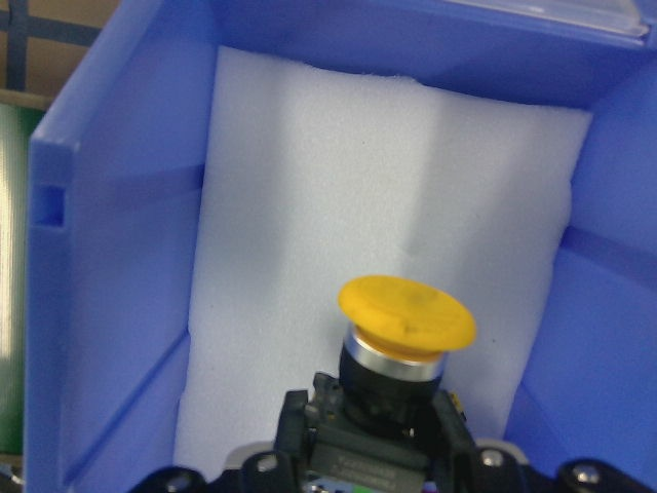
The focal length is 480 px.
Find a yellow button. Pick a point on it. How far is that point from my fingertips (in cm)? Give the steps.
Where the fingertips would meet: pixel (365, 418), depth ≈ 16.0 cm
Yellow button: pixel (407, 318), depth ≈ 14.7 cm
Ahead = object depth - fingertip depth = 14.7 - 16.0 = -1.3 cm
Right of the fingertips ≈ 1.2 cm
Down from the fingertips ≈ -3.5 cm
Total distance = √(ahead² + right² + down²) = √((-1.3)² + 1.2² + (-3.5)²) = 3.9 cm
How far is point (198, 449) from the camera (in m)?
0.25
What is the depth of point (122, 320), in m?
0.16
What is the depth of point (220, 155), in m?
0.22
